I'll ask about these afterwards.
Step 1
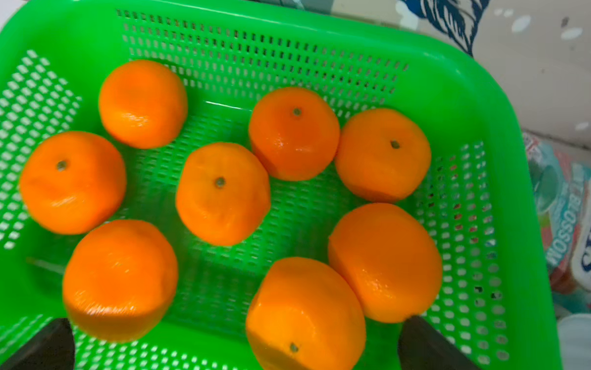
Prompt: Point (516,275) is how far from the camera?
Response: 22.0 cm

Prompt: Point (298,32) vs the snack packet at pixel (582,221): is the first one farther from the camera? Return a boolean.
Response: False

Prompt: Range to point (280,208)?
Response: 29.9 cm

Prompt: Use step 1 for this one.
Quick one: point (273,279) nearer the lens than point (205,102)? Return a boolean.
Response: True

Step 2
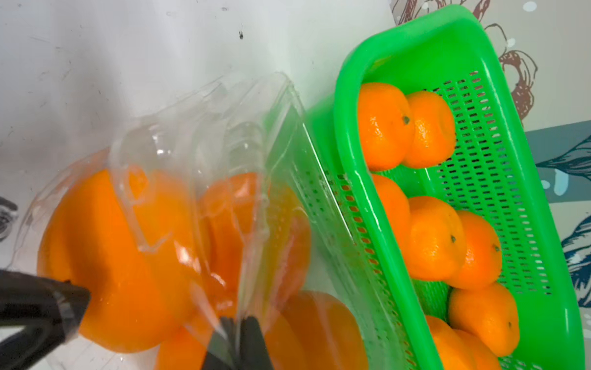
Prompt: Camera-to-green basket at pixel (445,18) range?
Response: 30.0 cm

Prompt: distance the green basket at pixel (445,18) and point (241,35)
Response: 17.7 cm

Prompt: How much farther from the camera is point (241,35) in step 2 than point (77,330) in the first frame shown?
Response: 6.8 cm

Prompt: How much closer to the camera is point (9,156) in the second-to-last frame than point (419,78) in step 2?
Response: 17.6 cm

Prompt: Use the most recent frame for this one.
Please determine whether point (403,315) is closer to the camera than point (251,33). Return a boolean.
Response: True

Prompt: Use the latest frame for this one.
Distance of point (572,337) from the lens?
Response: 42.2 cm

